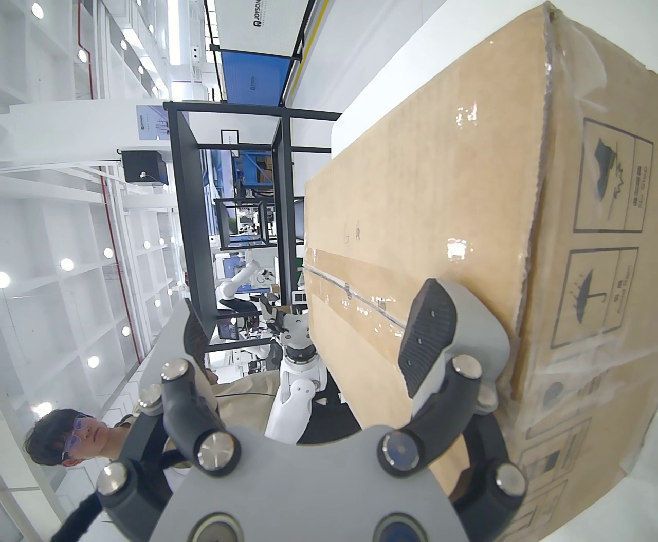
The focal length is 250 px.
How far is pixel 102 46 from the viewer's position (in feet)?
9.980

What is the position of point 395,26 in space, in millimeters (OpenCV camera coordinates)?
(424, -1451, 1312)

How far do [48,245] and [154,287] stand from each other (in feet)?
6.602

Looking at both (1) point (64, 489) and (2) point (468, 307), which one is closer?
(2) point (468, 307)

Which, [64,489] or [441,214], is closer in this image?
[441,214]

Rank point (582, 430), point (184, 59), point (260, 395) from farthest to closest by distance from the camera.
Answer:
point (184, 59) → point (260, 395) → point (582, 430)

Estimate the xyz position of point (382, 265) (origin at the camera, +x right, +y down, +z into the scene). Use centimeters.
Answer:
(3.9, -0.6, 16.3)

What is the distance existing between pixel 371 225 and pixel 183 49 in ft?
19.844

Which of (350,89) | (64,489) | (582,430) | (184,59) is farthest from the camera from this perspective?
(184,59)

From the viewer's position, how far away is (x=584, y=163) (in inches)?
2.62

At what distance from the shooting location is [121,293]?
14.384 ft

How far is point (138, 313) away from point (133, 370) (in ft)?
3.392

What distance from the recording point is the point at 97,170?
3.756m

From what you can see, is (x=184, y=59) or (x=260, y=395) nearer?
(x=260, y=395)

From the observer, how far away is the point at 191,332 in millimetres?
94

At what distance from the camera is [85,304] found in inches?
144.60

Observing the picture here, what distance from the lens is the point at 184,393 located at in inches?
2.88

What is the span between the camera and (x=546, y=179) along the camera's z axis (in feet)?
0.220

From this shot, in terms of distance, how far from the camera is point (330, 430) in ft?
3.027

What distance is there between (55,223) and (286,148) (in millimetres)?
4315

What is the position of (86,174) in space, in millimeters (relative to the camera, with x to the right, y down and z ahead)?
(-3705, -1621, 3672)

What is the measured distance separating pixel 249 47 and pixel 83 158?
2373mm

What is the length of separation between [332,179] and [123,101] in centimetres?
394.1
